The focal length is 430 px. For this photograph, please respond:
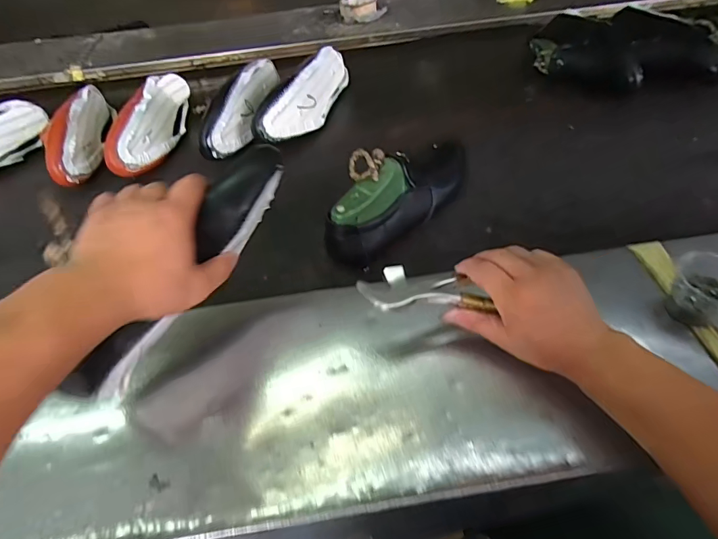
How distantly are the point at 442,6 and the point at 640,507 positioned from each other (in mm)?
1144

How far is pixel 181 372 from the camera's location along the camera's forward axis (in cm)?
43.9

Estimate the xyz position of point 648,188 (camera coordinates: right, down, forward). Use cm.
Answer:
(43.4, -12.1, 63.7)

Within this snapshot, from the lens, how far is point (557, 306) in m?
0.349

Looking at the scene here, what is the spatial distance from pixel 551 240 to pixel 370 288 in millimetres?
278

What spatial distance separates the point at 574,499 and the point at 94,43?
1386mm

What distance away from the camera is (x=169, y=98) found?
0.783m

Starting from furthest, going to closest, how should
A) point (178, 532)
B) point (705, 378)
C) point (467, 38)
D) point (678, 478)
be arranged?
point (467, 38)
point (705, 378)
point (178, 532)
point (678, 478)

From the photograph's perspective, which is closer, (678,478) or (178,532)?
(678,478)

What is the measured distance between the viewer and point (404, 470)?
35.3 cm

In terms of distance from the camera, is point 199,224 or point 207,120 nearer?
point 199,224

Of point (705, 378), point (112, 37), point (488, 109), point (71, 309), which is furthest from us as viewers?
point (112, 37)

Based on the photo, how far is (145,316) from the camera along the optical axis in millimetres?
294

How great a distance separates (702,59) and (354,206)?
0.646 metres

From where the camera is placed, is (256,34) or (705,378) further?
(256,34)

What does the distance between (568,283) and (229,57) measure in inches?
35.13

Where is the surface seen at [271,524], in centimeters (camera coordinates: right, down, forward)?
(-6.8, 19.7, 33.0)

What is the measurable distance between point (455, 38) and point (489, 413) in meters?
0.831

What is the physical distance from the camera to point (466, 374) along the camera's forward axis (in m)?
0.401

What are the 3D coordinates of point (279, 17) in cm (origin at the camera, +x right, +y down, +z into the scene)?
(-21.5, -67.9, 114.5)

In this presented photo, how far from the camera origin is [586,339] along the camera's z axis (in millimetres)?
339

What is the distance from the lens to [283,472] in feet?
1.169

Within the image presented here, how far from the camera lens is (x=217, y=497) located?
13.68 inches
